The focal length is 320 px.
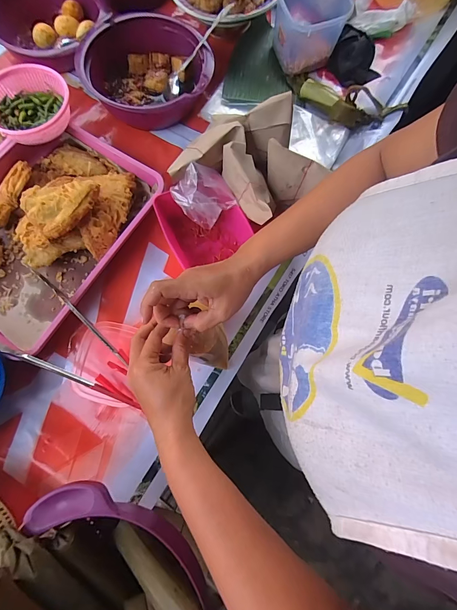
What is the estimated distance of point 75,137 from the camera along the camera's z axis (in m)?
0.528

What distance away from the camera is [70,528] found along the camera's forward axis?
34.1 centimetres

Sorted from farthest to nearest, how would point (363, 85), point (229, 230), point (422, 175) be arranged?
point (363, 85)
point (229, 230)
point (422, 175)

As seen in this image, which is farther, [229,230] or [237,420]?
[237,420]

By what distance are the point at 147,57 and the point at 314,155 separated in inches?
14.80

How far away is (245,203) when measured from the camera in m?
0.484

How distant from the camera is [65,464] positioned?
0.449 meters

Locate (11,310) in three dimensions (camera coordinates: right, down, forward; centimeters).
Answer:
(-34.3, 0.6, 48.1)

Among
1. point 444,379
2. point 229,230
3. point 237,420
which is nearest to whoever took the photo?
point 444,379

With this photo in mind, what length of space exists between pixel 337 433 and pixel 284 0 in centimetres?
71.1

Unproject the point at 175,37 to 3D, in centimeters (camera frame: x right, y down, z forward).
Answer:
(-10.1, -51.0, 55.8)

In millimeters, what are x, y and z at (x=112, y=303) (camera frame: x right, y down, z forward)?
(-192, -6, 508)

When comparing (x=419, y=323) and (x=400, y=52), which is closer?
(x=419, y=323)

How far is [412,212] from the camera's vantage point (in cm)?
21.0

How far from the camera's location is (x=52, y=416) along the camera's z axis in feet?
1.500

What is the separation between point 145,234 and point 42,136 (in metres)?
0.227

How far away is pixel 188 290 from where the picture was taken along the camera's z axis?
31.9 centimetres

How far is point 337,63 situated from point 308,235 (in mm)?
494

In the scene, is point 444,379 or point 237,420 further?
point 237,420

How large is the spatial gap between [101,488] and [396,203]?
0.389 metres

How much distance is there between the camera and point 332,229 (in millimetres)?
279

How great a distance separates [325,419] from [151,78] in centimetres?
64.5

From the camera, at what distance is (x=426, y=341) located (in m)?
0.152
